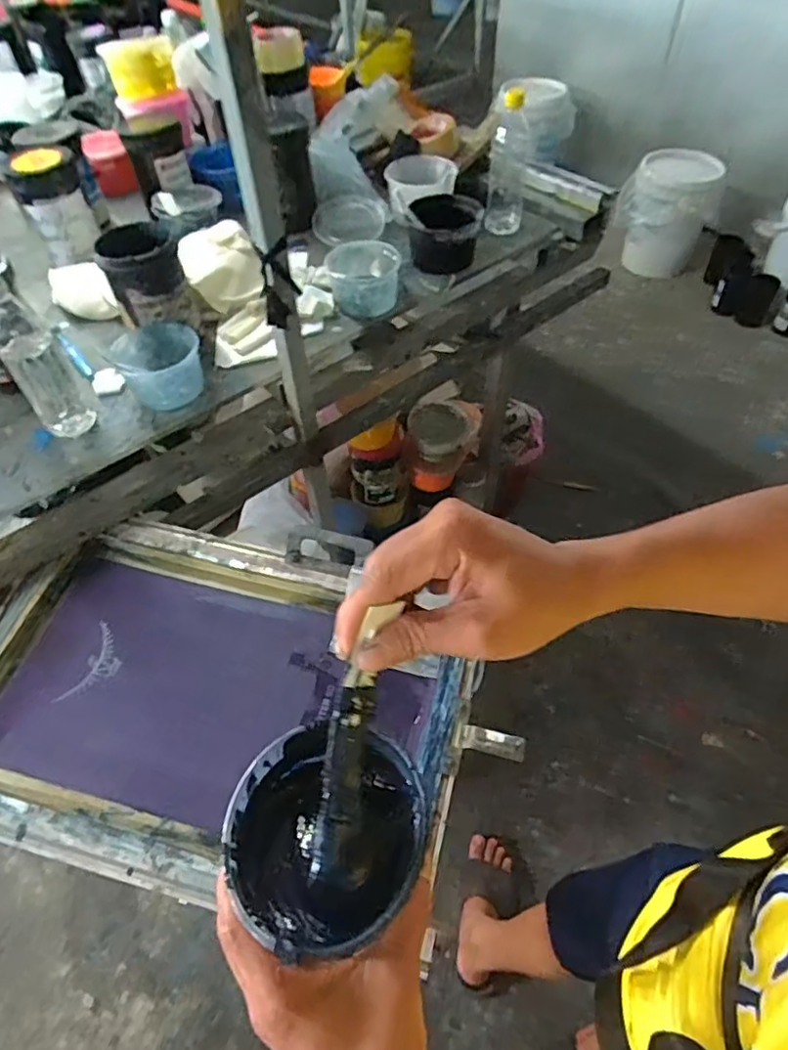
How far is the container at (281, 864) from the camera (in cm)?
35.7
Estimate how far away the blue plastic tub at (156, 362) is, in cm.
85.0
